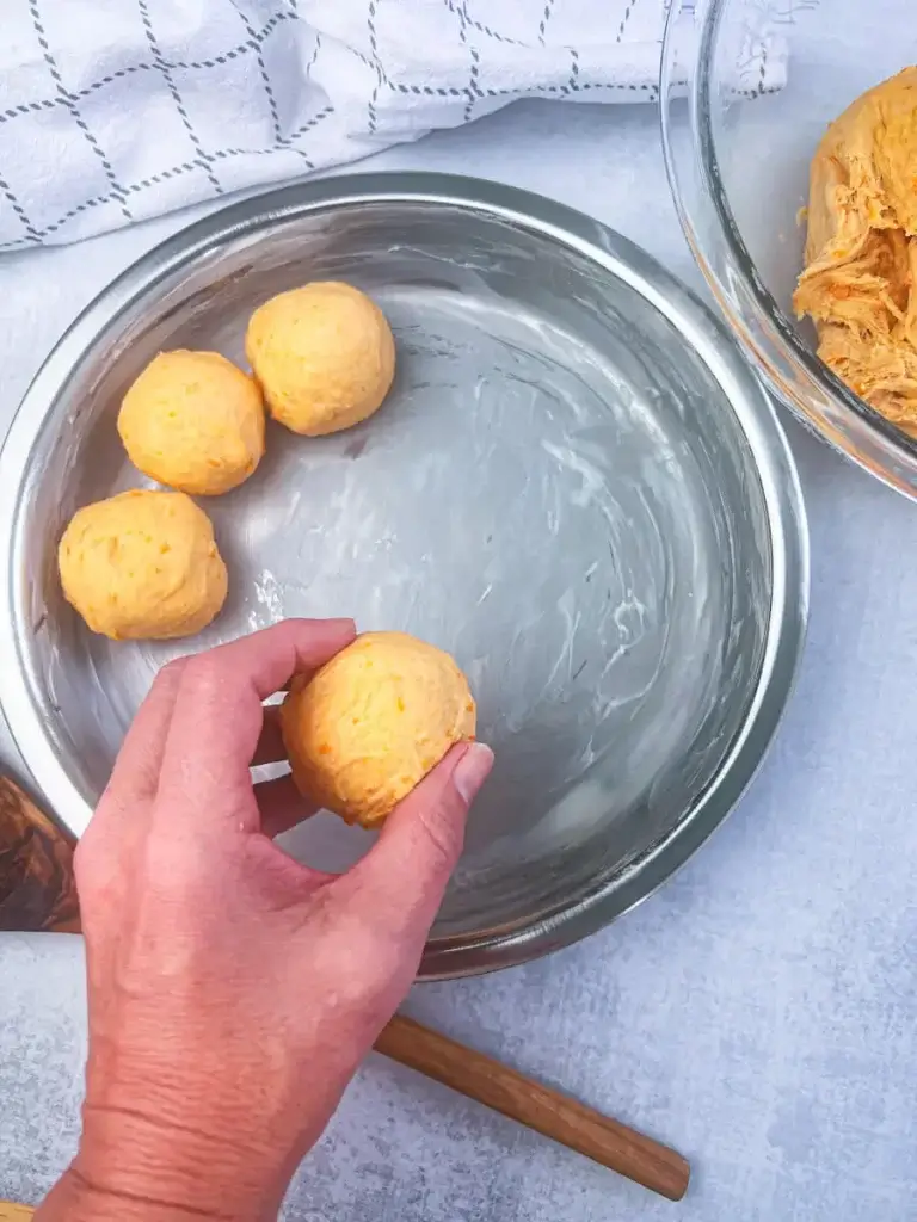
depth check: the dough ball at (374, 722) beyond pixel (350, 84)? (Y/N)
N
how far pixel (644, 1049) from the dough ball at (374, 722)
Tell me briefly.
Roughly 0.141 m.
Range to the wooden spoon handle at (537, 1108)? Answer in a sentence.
The wooden spoon handle at (537, 1108) sits about 0.465 m away.
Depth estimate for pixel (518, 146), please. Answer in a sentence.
I'd say 0.504 m.
